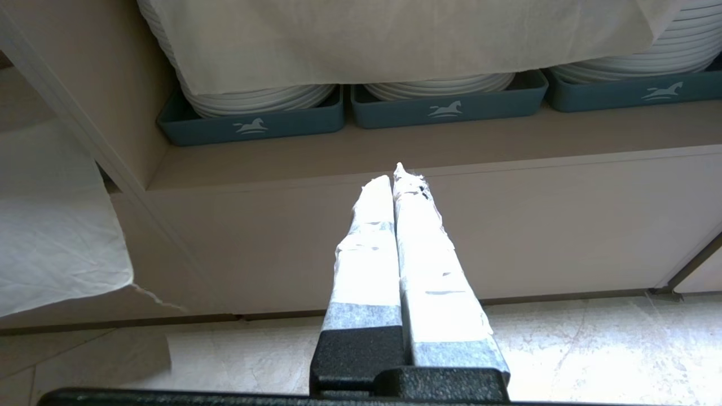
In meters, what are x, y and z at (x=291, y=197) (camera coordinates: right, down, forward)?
(-0.090, -0.010, 0.462)

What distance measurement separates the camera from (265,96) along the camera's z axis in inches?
18.75

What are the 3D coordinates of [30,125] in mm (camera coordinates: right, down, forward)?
(-398, -96, 431)

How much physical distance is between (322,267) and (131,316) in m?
0.46

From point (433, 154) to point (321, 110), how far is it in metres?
0.16

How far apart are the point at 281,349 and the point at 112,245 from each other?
37.2 centimetres

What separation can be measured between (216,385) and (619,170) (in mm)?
740

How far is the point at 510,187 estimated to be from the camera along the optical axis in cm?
45.4

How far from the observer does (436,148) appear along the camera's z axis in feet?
1.50

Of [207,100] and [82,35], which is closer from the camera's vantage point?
[82,35]

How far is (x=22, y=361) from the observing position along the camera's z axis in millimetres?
762

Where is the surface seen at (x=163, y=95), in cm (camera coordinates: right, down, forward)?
(-29.2, -16.2, 52.9)

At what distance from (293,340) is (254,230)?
306 millimetres

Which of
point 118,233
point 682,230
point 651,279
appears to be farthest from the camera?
point 651,279

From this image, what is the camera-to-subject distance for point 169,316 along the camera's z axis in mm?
746

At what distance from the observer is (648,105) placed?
0.48m

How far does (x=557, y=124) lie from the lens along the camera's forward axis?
46.8cm

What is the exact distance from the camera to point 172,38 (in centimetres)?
39.1

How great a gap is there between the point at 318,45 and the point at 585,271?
556mm

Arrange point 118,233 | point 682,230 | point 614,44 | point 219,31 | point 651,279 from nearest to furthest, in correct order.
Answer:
point 219,31 → point 614,44 → point 118,233 → point 682,230 → point 651,279

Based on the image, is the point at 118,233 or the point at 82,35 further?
the point at 118,233

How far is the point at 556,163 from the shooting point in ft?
1.40

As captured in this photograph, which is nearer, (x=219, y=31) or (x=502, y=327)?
(x=219, y=31)
